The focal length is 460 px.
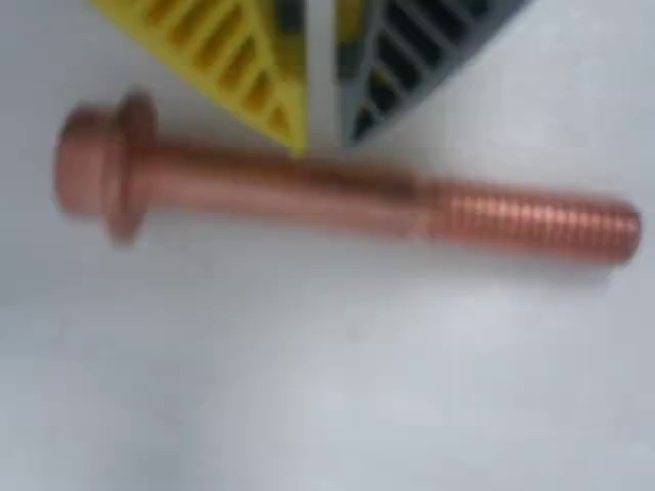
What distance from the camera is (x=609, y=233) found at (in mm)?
145

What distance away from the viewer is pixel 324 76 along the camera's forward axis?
175 mm

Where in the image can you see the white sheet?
(307, 389)

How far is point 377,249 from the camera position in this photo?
166mm

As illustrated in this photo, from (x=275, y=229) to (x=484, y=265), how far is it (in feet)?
0.248

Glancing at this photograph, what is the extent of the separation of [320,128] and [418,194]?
4.9 cm

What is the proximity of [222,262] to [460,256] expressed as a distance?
85 mm

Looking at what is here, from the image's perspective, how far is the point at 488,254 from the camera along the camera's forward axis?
0.534 feet

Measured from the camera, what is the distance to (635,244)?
0.146 meters

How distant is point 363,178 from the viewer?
147 millimetres

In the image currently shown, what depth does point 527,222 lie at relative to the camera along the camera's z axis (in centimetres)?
14.4

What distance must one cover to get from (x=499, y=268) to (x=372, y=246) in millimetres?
45

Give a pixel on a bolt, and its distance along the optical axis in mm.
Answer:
(338, 199), 145 mm

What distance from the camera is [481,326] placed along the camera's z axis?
0.518 ft

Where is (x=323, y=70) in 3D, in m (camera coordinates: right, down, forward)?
(-0.001, -0.066, 0.176)

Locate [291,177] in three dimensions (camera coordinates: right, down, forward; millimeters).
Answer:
(-11, -21, 145)
